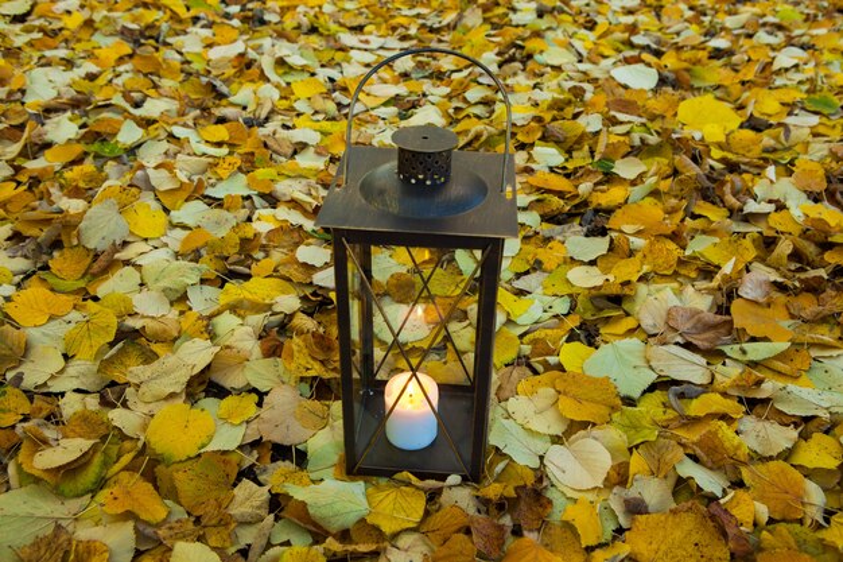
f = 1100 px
Query: Teleop here, how wide is the lantern so I can set the jaws (centimeters)?
Result: 13.9 cm
Query: Teleop here, how wide is the pierced metal ventilation cap at pixel (424, 154) so I can set the jaws (centimeters)?
Result: 4.8 cm
Query: Teleop here, how wide is the lantern glass panel at pixel (412, 340) so I can set the jaws (centimeters)?
Result: 11.5 cm
Query: Teleop here, how wide is the white candle at pixel (411, 411) so I can set the jaws (centimeters)?
Result: 4.3 cm
